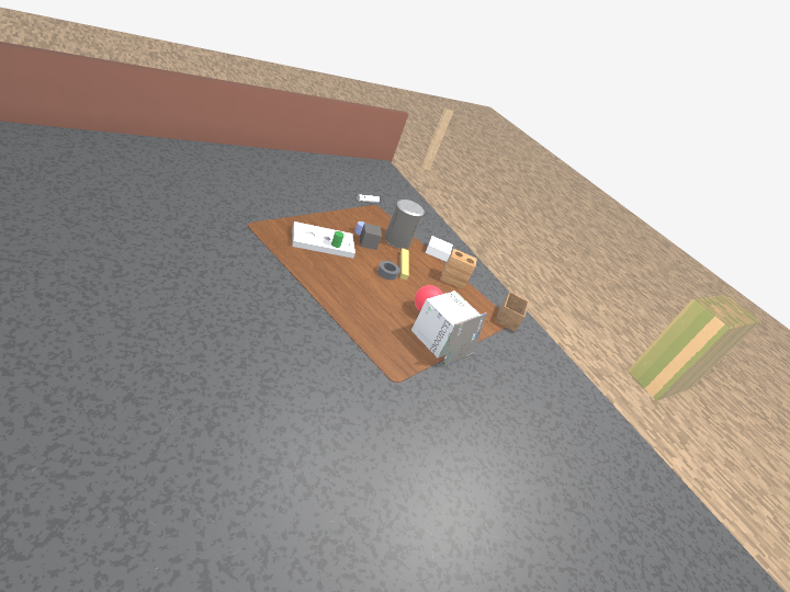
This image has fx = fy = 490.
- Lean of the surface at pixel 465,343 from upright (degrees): 12
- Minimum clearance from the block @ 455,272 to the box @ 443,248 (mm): 54
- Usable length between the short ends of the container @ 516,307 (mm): 70
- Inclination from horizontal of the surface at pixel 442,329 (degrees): 90
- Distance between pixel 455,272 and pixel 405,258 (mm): 131
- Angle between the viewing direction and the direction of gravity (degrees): 55
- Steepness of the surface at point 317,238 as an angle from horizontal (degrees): 2
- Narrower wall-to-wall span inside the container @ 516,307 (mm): 47
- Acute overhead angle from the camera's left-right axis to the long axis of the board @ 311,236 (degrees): 9
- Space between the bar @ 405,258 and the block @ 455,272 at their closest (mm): 89
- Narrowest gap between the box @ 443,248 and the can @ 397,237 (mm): 44
